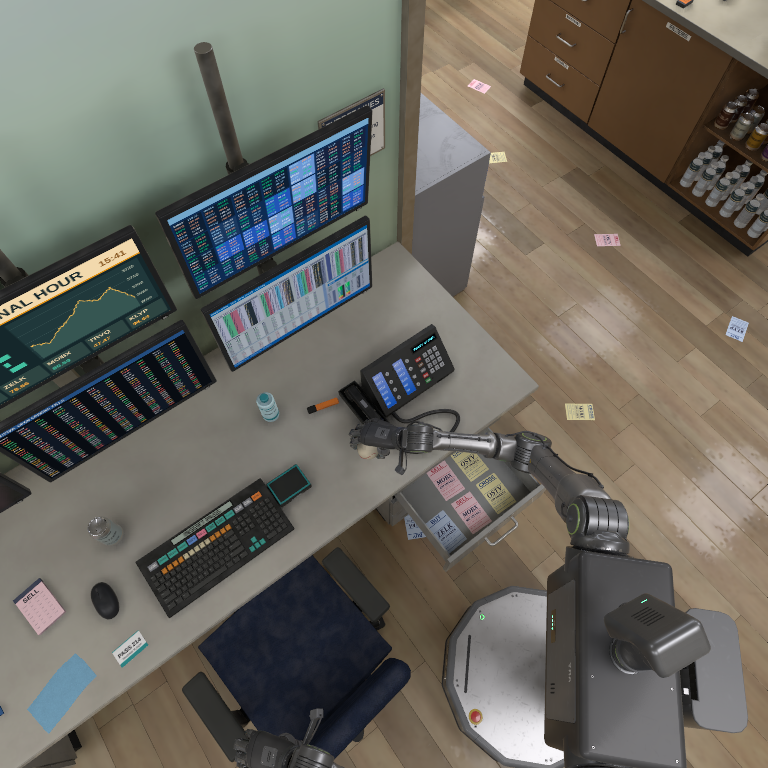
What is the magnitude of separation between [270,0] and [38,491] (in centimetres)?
156.8

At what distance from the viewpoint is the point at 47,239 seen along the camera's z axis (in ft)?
4.735

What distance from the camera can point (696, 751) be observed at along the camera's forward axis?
2.189 meters

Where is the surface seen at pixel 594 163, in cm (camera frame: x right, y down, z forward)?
(125.8, -131.8, 355.8)

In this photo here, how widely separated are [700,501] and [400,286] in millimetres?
1639

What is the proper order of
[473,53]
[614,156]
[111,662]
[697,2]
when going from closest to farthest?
[111,662], [697,2], [614,156], [473,53]

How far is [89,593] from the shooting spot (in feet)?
5.730

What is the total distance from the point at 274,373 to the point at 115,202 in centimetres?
78.0

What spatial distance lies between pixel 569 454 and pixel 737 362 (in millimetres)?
1015

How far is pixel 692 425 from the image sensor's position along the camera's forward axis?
2.781 m

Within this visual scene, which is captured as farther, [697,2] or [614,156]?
[614,156]

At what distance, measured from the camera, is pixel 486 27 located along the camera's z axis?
4.165 meters

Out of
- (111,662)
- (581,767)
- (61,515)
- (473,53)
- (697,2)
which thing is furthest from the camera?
(473,53)

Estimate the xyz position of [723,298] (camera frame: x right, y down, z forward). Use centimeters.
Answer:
(177.3, -44.6, 310.7)

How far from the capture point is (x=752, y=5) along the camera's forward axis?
2772mm

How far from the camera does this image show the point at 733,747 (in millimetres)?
2194

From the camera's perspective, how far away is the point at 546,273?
3.187 m

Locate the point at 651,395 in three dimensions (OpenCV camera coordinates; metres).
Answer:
(1.282, 0.055, 2.853)

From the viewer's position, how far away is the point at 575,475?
4.633 feet

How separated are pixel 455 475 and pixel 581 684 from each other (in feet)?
3.706

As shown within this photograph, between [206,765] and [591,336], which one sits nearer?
[206,765]

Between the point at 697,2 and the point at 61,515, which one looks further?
the point at 697,2

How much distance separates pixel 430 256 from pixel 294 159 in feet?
4.671
